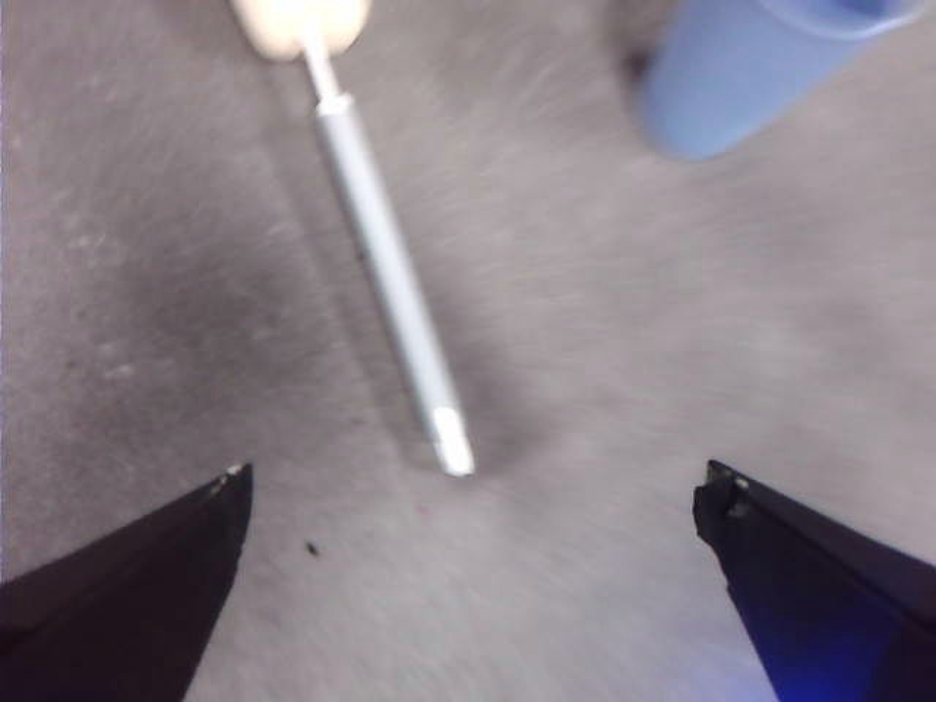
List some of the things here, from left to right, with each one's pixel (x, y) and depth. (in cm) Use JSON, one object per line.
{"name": "silver metal rod", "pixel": [360, 186], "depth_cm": 28.0}
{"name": "blue plastic cup", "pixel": [723, 70], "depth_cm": 28.6}

